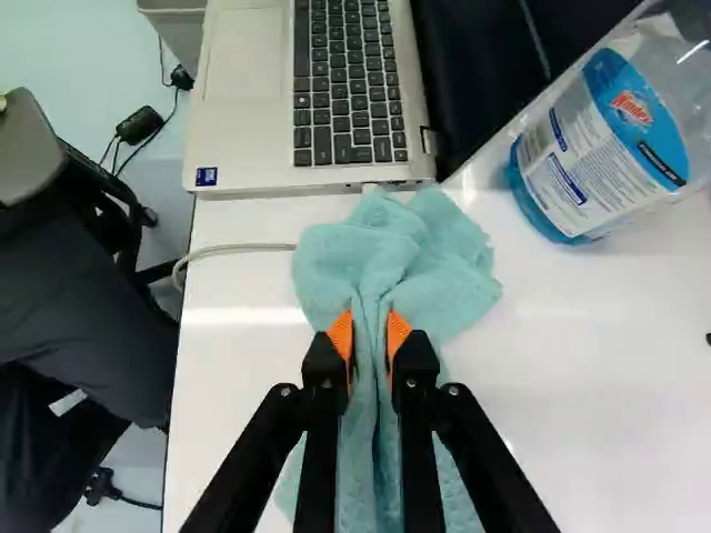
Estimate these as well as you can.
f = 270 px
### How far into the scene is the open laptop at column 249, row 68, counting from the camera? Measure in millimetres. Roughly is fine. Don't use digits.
Two hundred fifty-eight millimetres.

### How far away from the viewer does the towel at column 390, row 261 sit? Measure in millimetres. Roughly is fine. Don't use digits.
One hundred ninety-three millimetres.

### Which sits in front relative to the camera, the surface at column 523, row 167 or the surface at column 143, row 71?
The surface at column 523, row 167.

